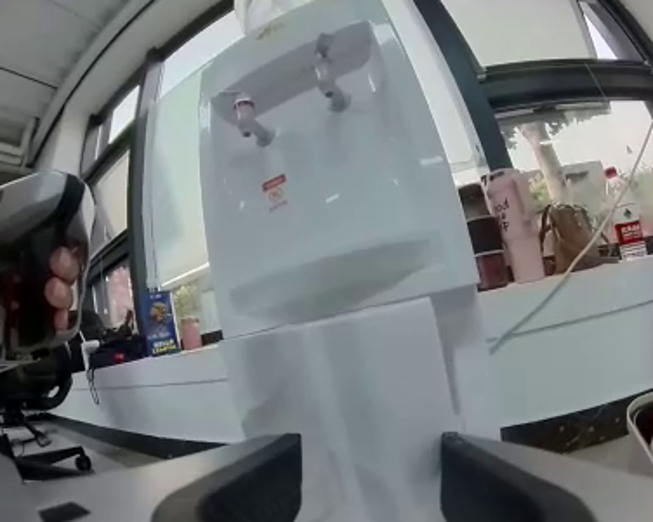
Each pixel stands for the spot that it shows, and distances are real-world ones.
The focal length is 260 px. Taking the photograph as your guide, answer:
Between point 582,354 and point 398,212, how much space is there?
474mm

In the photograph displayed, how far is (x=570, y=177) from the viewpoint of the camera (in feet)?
2.60

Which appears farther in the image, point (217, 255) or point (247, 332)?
point (217, 255)

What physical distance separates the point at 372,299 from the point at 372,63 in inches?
11.31

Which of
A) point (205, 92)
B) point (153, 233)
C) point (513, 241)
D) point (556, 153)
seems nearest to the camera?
point (205, 92)

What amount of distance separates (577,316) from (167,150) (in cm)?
194.9

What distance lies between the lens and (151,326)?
3.482 ft

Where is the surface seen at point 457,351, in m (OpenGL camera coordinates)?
(0.132, -0.089, -0.234)

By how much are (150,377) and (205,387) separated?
0.32 m

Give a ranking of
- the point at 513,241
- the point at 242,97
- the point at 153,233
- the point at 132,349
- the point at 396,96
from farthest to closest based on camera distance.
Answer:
the point at 153,233
the point at 132,349
the point at 513,241
the point at 242,97
the point at 396,96

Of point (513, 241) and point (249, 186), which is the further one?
point (513, 241)

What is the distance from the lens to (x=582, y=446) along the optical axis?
0.996 ft

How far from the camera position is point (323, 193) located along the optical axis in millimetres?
307

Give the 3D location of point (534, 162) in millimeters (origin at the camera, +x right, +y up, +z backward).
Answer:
(779, 421, -831)

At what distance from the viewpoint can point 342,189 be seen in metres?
0.30

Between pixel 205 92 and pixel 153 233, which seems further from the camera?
pixel 153 233

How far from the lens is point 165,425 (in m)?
0.78

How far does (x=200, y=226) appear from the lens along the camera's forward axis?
1.29m

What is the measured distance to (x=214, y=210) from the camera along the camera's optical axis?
34.7cm

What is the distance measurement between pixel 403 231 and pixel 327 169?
121mm

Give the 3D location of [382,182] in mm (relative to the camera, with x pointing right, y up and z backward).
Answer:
(58, 84, -276)

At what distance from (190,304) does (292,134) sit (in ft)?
3.91

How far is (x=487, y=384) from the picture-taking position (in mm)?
222
